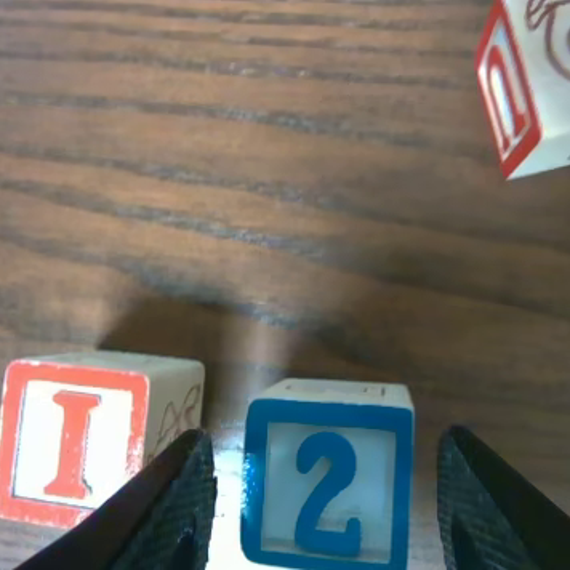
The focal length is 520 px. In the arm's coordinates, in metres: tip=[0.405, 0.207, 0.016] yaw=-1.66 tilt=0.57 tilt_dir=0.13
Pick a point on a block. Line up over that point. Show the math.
Block: pixel (329, 428)
Going straight down, the gripper lands at: (317, 470)
Offset right in the image ≈ 0.002 m
Offset up in the image ≈ 0.008 m
Image right, in the arm's axes = (cos(yaw), sin(yaw)) = (cos(-1.66), sin(-1.66)) = (-0.089, -0.996)
Image up, in the arm's axes = (-sin(yaw), cos(yaw)) = (0.996, -0.089)
Move = offset right * image right + offset up * image up = 0.002 * (-0.089, -0.996) + 0.008 * (0.996, -0.089) = (0.008, -0.003) m
Target = tip + move = (0.405, 0.207) + (0.008, -0.003) = (0.413, 0.204) m
Length of the move = sqrt(0.008^2 + (-0.003)^2) = 0.009 m
Already lined up (within 0.02 m)? 0.009 < 0.02, so yes
